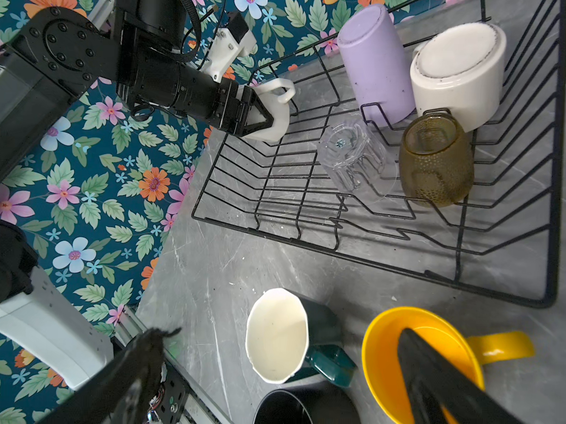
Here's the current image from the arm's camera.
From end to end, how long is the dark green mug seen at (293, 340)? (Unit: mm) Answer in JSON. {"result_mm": 109}
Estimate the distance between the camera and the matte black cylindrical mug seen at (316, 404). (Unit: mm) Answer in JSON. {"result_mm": 228}
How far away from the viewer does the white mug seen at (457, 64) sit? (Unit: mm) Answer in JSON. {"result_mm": 241}
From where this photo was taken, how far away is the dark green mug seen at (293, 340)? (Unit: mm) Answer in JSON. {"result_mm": 311}
